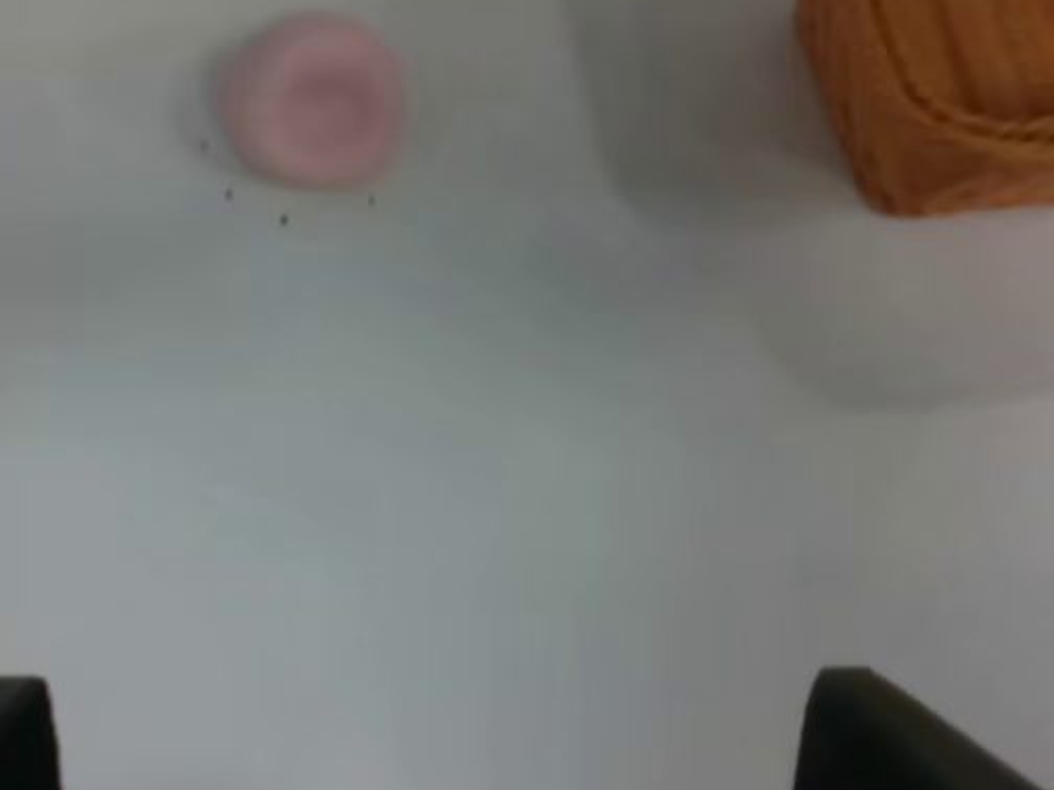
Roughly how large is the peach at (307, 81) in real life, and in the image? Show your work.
Real size ≈ 6.4 cm
Edge pixels: (307, 13), (307, 189)
Apparent size = 189 − 13 = 176 px
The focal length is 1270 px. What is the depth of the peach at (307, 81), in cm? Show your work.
Distance from the camera = focal length × real size / apparent size = 1270 × 6.4 / 176 = 46.2 cm
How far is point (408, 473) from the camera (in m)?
0.443
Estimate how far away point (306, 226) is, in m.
0.486
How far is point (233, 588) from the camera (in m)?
0.424
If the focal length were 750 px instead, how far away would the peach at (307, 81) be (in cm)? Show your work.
Distance from the camera = focal length × real size / apparent size = 750 × 6.4 / 176 = 27.3 cm
